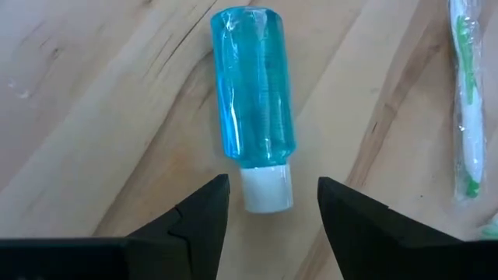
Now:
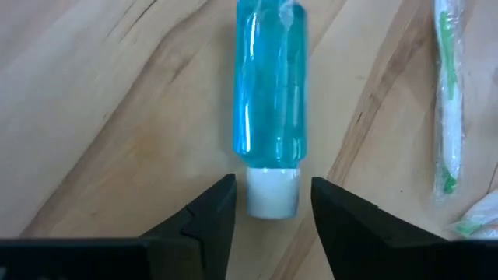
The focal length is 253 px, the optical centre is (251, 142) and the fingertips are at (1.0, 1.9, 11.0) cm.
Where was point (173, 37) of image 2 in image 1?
[199, 69]
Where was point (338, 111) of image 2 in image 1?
[352, 123]
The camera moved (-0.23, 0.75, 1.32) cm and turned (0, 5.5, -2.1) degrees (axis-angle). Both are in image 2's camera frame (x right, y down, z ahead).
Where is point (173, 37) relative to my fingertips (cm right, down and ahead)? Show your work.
Same point in image 1: (199, 69)
Lens distortion: small
Corrected for the turn = (199, 69) rotated by (0, -5.5, 2.1) degrees = (176, 65)
Parallax in y = 65 - 37 = 28 px
Pixels from centre = 65 - 142 = -77 px
Depth = (focal length · move down - pixels from centre · move ahead) / parallax = (253 · 0.75 - (-77) · 1.32) / 28 = (189.75 - (-101.64)) / 28 = 291.39 / 28 = 10.4 cm
Right of the camera = (x - centre x) · depth / focal length = (173 - 251) · 10.4 / 253 = -3.2 cm
Down from the camera = (y - centre y) · depth / focal length = (37 - 142) · 10.4 / 253 = -4.3 cm
Offset = (right, down, depth) - fingertips = (-3.2, -4.3, 10.4) - (1.0, 1.9, 11.0) = (-4.2, -6.2, -0.6) cm
Between the fingers? no
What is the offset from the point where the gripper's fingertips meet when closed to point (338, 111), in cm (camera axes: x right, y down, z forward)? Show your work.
Same point in image 1: (352, 123)
Lens distortion: small
Corrected for the turn = (352, 123) rotated by (0, -5.5, 2.1) degrees = (325, 127)
Parallax in y = 127 - 111 = 16 px
Pixels from centre = 127 - 142 = -15 px
Depth = (focal length · move down - pixels from centre · move ahead) / parallax = (253 · 0.75 - (-15) · 1.32) / 16 = (189.75 - (-19.8)) / 16 = 209.55 / 16 = 13.1 cm
Right of the camera = (x - centre x) · depth / focal length = (338 - 251) · 13.1 / 253 = 4.5 cm
Down from the camera = (y - centre y) · depth / focal length = (111 - 142) · 13.1 / 253 = -1.6 cm
Offset = (right, down, depth) - fingertips = (4.5, -1.6, 13.1) - (1.0, 1.9, 11.0) = (3.5, -3.5, 2.1) cm
Between the fingers? no
